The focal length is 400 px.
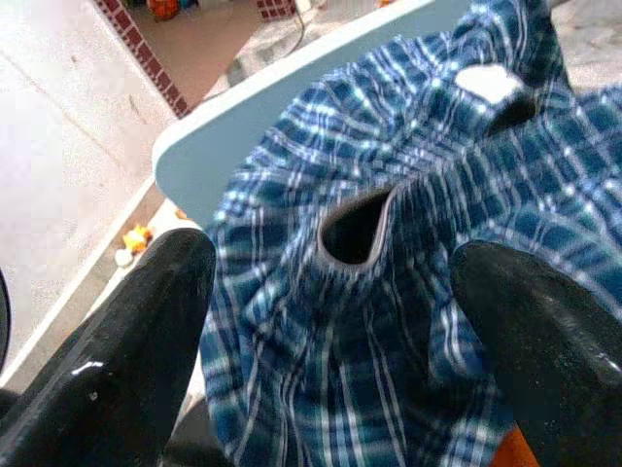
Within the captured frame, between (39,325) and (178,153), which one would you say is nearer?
(178,153)

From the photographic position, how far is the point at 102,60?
3.629 feet

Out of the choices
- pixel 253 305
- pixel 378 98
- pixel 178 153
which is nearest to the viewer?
pixel 253 305

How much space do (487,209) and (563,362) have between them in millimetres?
101

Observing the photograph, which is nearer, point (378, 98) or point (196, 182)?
point (378, 98)

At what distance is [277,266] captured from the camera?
153 mm

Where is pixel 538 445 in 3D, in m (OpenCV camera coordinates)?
(0.041, 0.039, 0.072)

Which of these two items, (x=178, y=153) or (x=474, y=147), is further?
(x=178, y=153)

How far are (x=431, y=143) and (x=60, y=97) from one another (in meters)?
1.161

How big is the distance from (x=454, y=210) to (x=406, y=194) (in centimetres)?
2.5

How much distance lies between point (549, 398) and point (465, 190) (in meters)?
0.098

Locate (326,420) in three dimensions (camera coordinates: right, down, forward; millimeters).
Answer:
(4, 64, 132)

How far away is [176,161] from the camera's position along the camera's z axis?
1.150 ft

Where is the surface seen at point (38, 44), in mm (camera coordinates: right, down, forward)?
(-697, -473, 981)

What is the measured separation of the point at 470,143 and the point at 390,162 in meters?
0.037

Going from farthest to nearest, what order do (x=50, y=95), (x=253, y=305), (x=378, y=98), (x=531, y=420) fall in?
(x=50, y=95)
(x=378, y=98)
(x=253, y=305)
(x=531, y=420)

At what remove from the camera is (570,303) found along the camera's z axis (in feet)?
0.219

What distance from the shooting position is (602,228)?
131mm

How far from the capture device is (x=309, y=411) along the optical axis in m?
0.133

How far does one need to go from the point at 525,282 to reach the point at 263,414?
0.301ft

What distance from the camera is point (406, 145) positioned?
18.8 cm

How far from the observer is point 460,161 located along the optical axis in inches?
6.02

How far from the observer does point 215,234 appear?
0.166 m
